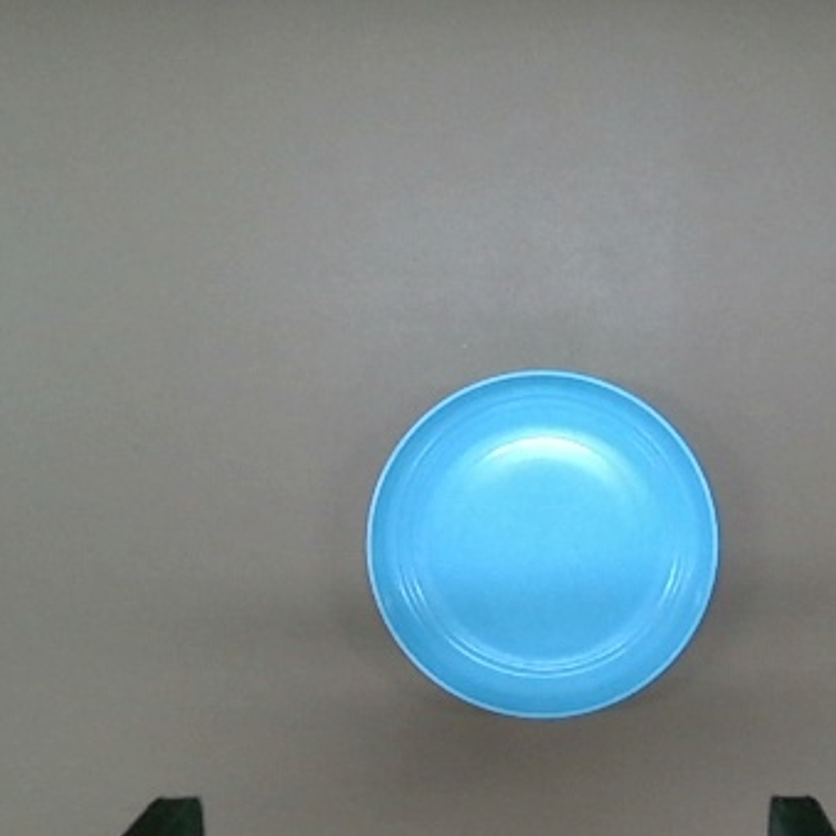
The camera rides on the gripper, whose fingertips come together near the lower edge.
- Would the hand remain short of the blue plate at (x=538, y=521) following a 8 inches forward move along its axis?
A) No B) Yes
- B
